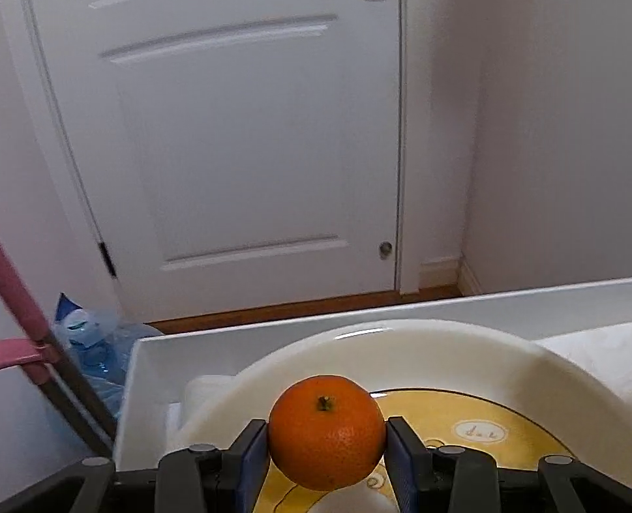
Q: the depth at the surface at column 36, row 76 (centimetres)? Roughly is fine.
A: Around 82 cm.
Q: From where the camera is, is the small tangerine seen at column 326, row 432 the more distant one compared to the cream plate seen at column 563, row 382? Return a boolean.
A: False
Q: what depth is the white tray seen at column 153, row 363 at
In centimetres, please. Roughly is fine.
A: Estimated at 19 cm.
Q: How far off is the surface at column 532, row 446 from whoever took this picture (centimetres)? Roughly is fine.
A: 17 cm from the camera.
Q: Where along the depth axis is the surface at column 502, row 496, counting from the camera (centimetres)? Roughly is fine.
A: That's 9 cm.
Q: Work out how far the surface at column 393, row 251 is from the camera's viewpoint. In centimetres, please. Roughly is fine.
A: Roughly 118 cm.
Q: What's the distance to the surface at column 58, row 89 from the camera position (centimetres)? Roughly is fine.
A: I'd say 86 cm.
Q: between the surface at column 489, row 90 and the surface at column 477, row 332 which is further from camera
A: Farther: the surface at column 489, row 90
